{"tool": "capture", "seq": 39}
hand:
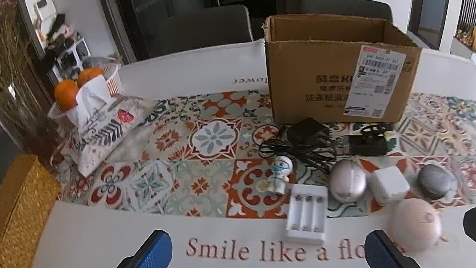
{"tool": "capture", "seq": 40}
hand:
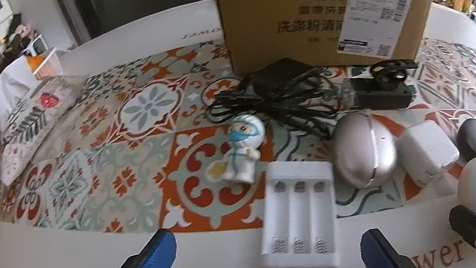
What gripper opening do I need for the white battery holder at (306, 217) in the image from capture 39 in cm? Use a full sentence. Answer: The width of the white battery holder at (306, 217) in the image from capture 39 is 4.8 cm.
